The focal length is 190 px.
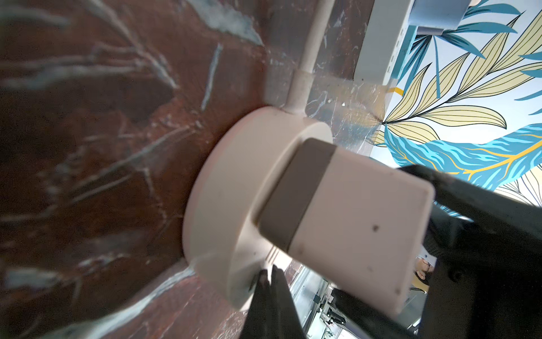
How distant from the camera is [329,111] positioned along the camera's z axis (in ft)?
0.60

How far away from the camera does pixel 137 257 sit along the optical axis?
68 millimetres

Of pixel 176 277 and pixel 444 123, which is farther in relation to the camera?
pixel 444 123

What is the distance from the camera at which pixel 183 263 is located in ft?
0.29

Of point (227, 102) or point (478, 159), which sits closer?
point (227, 102)

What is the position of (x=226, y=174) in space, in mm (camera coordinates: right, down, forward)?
(-16, 2, 70)

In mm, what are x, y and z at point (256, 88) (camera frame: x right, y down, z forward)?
(-7, -35, 88)

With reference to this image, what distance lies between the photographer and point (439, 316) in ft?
0.31

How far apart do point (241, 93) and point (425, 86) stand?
867 mm

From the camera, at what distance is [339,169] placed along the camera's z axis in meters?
0.06

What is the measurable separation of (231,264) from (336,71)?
0.16m

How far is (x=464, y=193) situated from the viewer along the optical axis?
0.200 ft

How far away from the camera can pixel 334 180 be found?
0.203 feet

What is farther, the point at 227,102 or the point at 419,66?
the point at 419,66

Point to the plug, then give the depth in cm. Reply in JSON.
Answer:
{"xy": [352, 220], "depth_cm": 5.6}

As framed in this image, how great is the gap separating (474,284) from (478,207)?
0.06m

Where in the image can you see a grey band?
(293, 199)

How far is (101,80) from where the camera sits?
0.04 metres

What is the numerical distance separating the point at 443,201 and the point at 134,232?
0.348 ft
